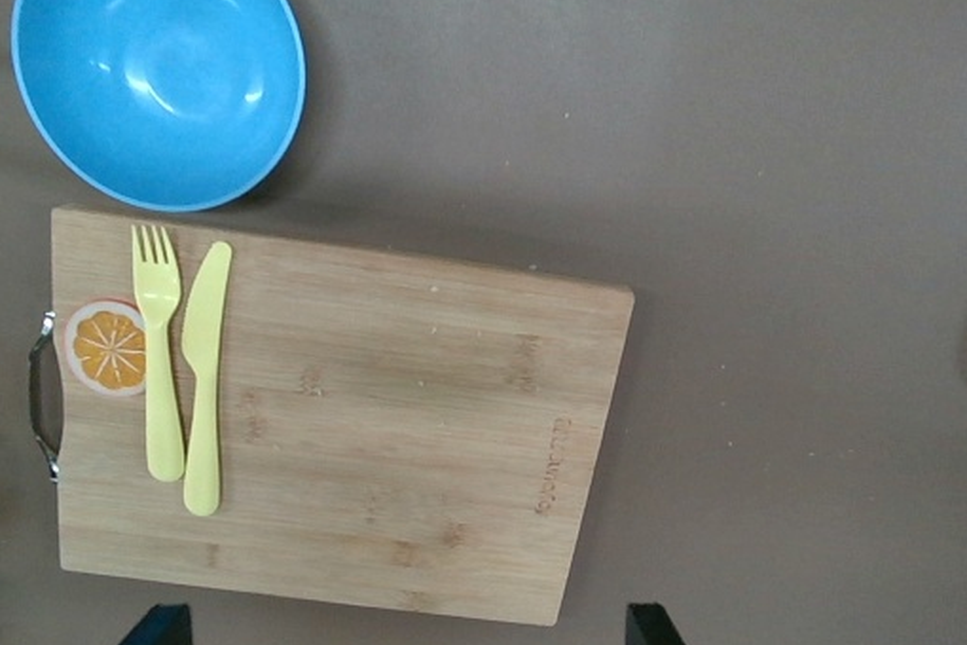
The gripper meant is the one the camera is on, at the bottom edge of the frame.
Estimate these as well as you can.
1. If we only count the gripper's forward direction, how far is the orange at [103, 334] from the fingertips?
Approx. 25.7 centimetres
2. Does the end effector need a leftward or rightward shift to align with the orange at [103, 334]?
Left
